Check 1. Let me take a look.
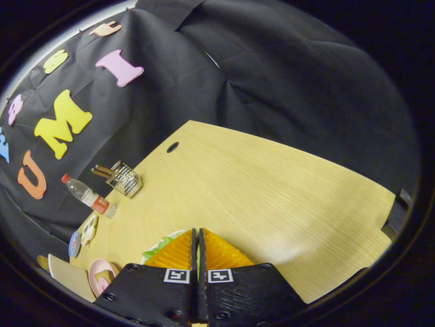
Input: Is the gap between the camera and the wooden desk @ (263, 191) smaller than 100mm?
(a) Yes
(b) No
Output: (b)
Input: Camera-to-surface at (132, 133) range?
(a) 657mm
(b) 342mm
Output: (a)
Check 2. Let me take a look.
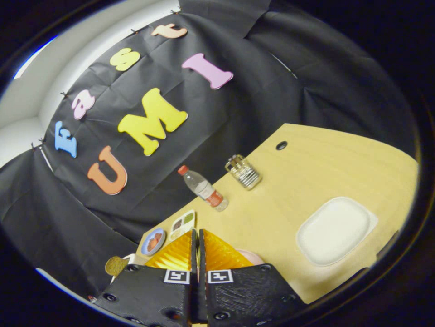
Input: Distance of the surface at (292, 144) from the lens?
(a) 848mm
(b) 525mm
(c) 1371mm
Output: (b)
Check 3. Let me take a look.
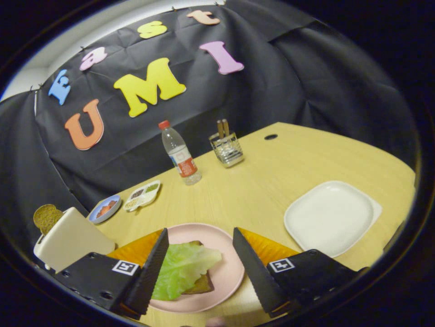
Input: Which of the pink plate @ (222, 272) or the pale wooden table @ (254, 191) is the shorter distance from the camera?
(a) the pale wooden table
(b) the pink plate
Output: (b)
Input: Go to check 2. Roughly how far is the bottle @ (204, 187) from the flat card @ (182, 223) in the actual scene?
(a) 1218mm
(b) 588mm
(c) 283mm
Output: (c)
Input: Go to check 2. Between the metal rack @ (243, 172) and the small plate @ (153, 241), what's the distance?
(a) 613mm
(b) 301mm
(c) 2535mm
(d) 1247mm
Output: (a)
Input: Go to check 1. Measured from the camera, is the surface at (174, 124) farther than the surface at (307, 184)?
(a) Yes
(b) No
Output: (a)
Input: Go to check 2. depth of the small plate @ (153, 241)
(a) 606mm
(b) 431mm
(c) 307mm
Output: (a)
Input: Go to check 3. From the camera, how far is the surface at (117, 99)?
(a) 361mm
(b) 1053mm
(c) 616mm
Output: (c)
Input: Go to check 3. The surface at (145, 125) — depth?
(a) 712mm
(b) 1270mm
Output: (a)
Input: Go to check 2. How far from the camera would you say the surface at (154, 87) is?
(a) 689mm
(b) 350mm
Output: (a)
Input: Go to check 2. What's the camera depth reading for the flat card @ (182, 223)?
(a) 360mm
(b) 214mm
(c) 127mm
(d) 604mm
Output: (d)
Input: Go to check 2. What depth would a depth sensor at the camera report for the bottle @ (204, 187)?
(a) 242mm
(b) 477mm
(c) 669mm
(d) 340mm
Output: (b)
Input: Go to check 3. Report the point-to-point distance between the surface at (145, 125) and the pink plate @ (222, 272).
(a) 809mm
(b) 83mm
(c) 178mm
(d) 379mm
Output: (a)
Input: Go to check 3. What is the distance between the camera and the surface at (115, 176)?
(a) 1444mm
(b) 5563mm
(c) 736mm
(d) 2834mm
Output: (c)
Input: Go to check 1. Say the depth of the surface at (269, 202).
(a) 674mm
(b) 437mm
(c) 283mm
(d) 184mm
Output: (d)
